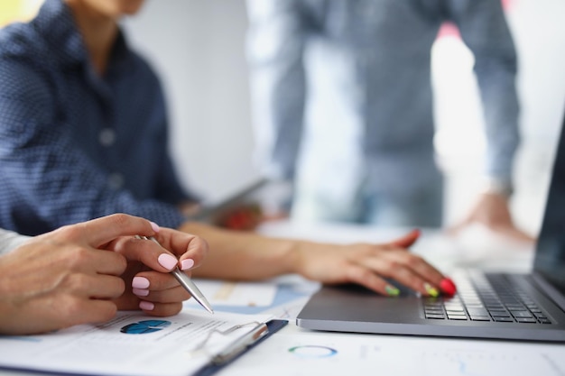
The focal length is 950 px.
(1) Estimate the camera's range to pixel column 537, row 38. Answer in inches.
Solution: 50.9 in or so.
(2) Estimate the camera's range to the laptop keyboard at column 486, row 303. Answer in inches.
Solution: 35.9 in or so.
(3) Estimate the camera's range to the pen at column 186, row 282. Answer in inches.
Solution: 33.1 in or so.
